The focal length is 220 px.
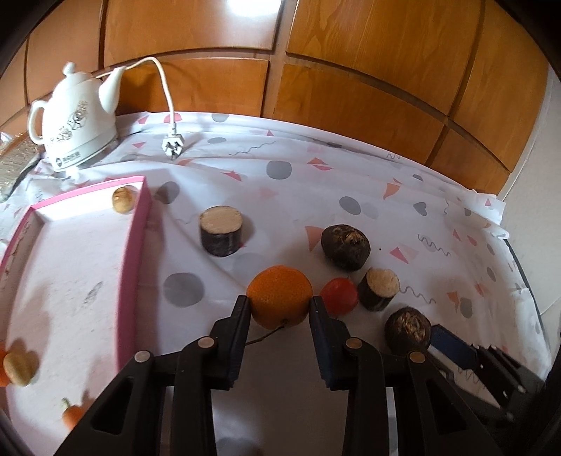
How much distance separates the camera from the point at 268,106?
342 millimetres

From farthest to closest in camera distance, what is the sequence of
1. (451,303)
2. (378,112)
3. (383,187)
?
(378,112), (383,187), (451,303)

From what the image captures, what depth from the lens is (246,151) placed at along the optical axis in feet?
0.969

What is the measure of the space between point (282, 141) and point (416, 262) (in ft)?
0.885

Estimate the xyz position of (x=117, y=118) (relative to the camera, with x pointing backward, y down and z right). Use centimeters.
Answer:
(-29.2, -26.1, -33.2)

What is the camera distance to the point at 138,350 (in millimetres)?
104

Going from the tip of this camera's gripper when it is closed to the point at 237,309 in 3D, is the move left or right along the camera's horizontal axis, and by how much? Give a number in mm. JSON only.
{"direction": "left", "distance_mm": 20}

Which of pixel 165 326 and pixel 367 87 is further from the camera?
pixel 367 87

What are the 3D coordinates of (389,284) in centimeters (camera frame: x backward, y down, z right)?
(-16.0, 3.3, 9.1)

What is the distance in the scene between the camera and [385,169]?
349 mm

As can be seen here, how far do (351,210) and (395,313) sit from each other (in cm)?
14.3

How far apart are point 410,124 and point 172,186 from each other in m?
0.449

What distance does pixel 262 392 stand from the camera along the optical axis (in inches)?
4.24

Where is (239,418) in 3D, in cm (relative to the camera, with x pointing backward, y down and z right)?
(-9.3, 10.1, -2.3)

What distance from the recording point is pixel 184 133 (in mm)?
315

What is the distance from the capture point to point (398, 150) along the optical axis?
0.382 meters

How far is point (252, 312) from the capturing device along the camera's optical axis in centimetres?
11.6

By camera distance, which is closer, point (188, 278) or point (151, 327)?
point (151, 327)

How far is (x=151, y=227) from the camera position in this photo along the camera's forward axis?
172 mm

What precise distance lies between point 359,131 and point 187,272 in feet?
1.301

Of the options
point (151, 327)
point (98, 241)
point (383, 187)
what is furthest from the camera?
point (383, 187)

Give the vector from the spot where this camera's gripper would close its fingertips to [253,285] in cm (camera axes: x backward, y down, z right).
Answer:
(1.2, -1.2, -1.4)

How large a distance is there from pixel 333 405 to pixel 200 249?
0.154 metres

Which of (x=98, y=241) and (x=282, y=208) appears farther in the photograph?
(x=282, y=208)

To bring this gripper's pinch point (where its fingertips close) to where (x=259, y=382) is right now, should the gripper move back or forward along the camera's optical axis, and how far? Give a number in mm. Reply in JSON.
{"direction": "back", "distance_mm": 19}

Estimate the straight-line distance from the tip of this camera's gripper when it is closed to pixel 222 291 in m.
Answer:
0.044

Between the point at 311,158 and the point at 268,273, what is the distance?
9.89 inches
